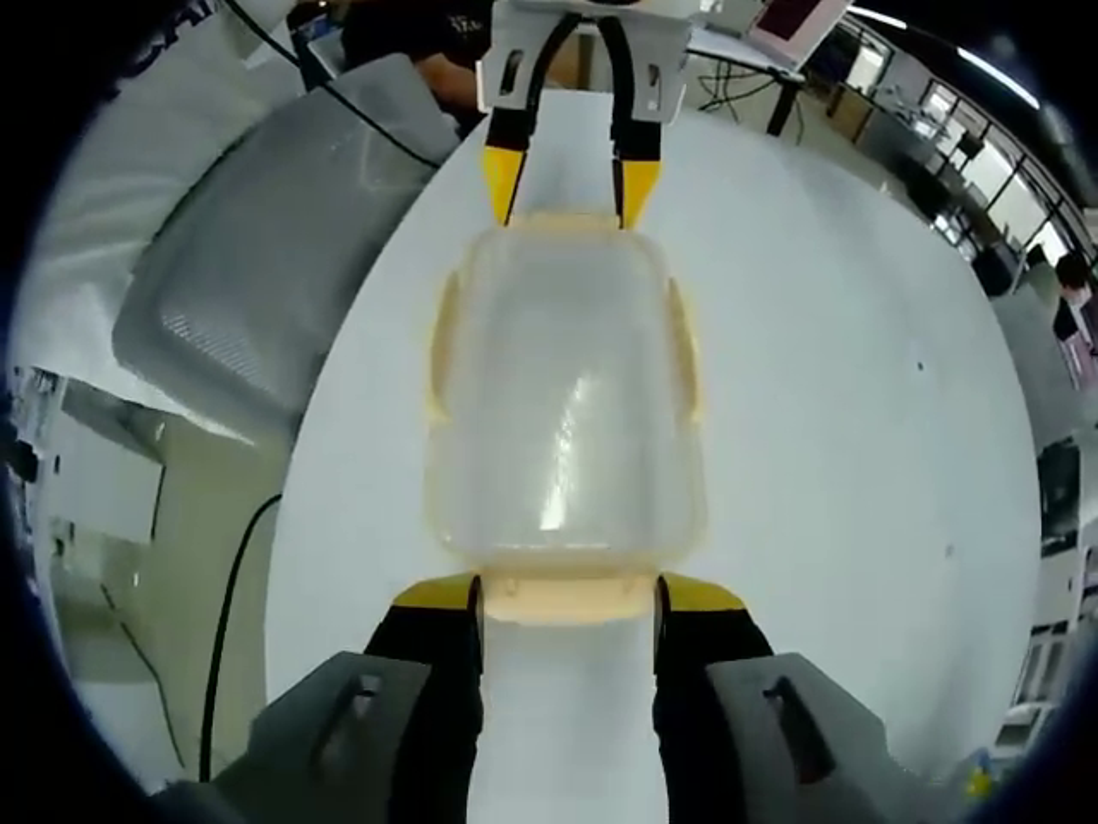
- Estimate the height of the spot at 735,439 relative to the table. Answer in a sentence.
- Measured up from the table, the spot at 735,439 is at 0.0 centimetres.
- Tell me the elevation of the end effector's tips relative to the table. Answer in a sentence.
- The fingertips are 7.4 centimetres off the table.
